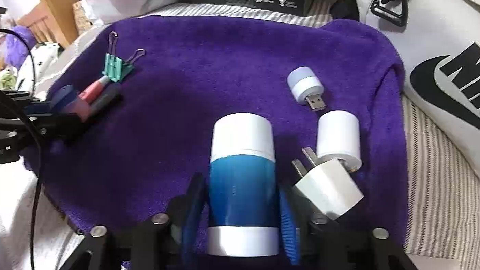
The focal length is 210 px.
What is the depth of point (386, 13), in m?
0.122
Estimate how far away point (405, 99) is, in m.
0.157
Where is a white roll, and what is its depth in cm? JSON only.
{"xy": [338, 137], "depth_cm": 11.0}
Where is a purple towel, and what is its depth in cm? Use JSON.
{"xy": [204, 69], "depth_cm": 19.1}
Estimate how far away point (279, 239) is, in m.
0.091
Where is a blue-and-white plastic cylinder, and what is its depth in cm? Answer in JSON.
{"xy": [244, 215], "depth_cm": 8.5}
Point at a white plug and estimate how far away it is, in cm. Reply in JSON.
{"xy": [306, 88], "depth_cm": 14.1}
